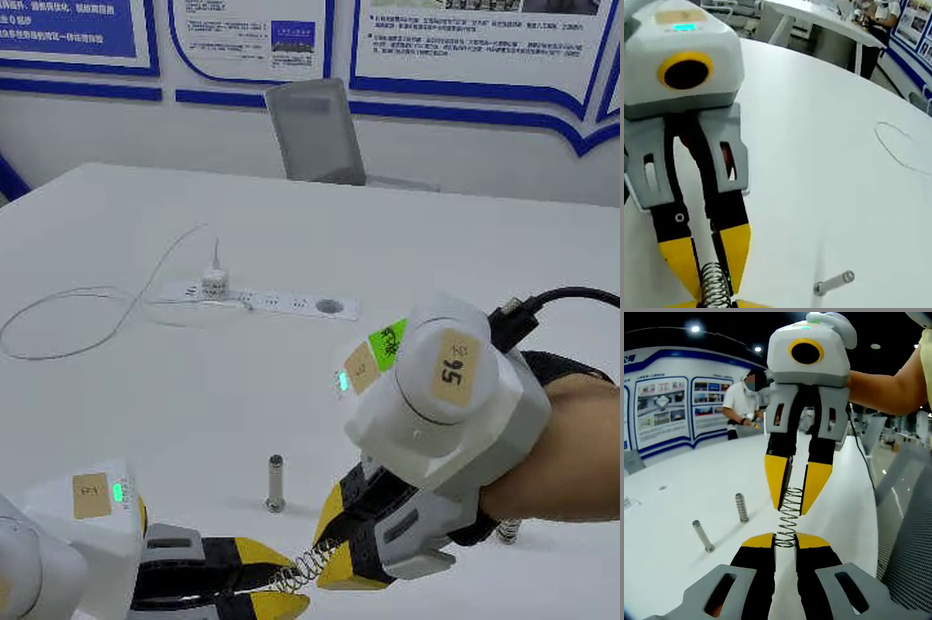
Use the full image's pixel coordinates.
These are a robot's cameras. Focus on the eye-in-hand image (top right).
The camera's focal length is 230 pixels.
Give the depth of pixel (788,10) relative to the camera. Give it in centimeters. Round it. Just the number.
174
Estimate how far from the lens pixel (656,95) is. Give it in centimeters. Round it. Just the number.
11
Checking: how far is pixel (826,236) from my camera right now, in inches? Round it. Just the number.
11
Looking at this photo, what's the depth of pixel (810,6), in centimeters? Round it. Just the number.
223
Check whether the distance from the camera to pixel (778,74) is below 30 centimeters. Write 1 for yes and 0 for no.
0
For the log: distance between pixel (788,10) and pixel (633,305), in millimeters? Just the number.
2134
